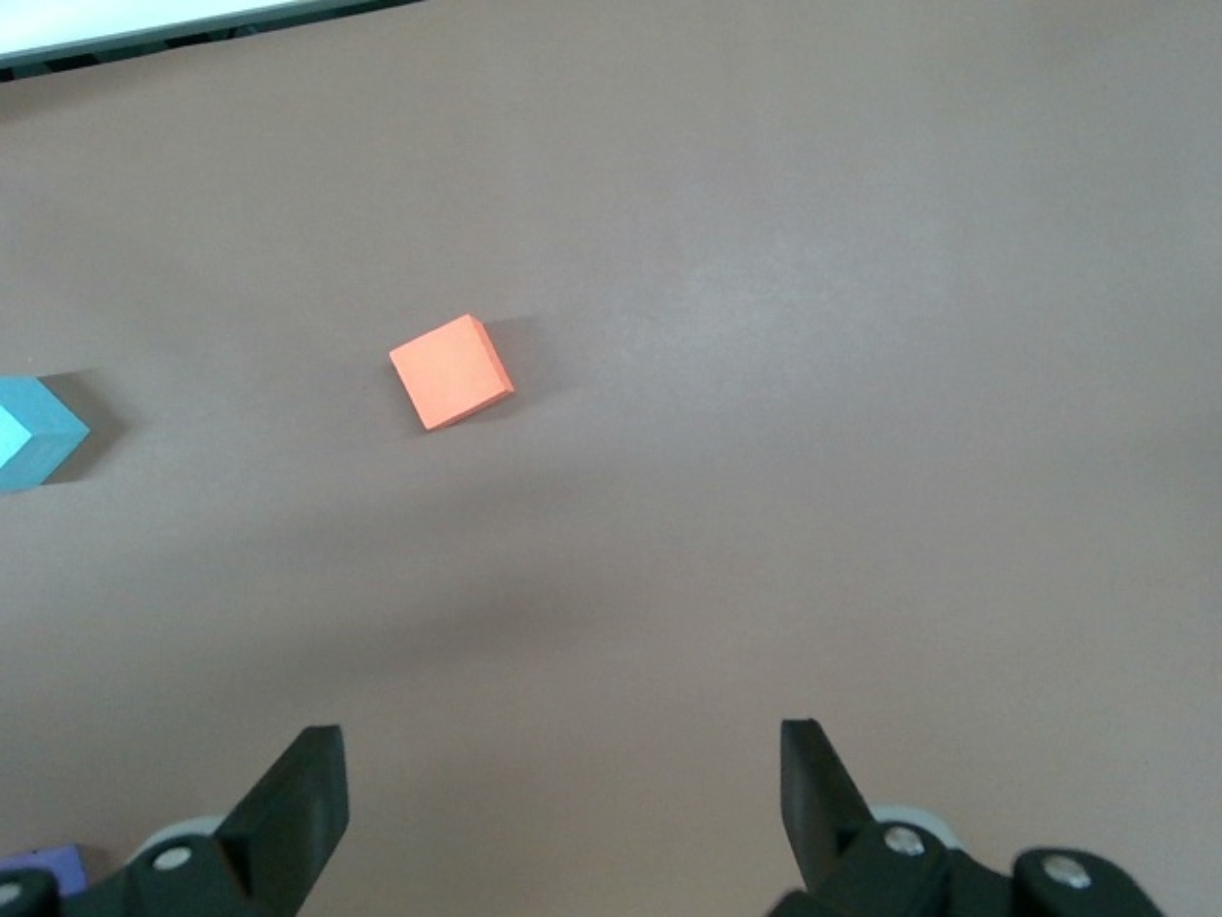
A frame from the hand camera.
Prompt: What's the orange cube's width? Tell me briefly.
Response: roughly 66mm

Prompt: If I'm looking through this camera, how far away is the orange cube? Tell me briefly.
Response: 510mm.

